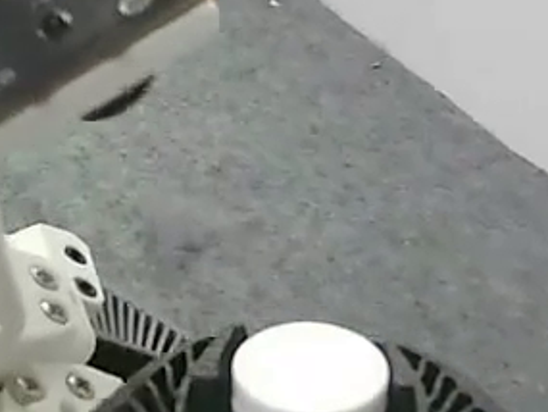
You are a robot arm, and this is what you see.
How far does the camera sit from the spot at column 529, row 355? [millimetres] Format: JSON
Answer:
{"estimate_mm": 442}
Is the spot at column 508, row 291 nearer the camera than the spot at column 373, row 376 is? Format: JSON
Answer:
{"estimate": false}
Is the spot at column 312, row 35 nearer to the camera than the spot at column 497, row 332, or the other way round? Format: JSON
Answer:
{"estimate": "spot at column 497, row 332"}
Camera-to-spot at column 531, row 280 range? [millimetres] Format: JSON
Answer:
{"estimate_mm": 488}
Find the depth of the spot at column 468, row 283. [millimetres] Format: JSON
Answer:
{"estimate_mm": 474}
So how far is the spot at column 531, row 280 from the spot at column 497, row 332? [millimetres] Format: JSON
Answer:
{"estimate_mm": 54}
